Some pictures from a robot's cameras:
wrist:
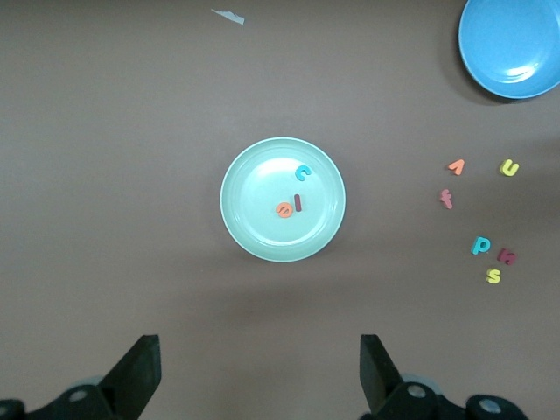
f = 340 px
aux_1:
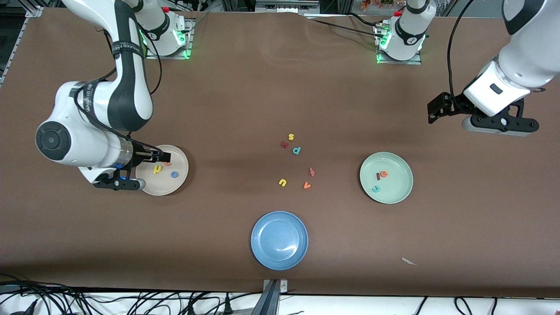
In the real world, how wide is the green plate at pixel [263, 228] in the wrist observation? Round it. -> 8 inches.
